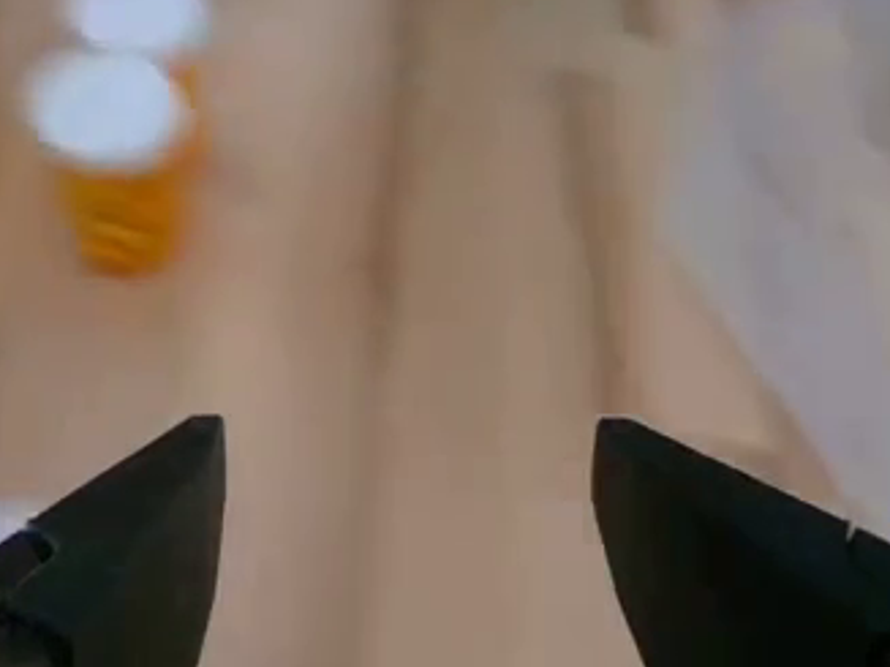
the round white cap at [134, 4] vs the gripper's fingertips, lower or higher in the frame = higher
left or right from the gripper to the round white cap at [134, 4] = left
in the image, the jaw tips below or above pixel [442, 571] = above
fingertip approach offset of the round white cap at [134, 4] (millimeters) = 213
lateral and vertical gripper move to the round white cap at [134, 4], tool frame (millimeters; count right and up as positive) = [-78, 44]
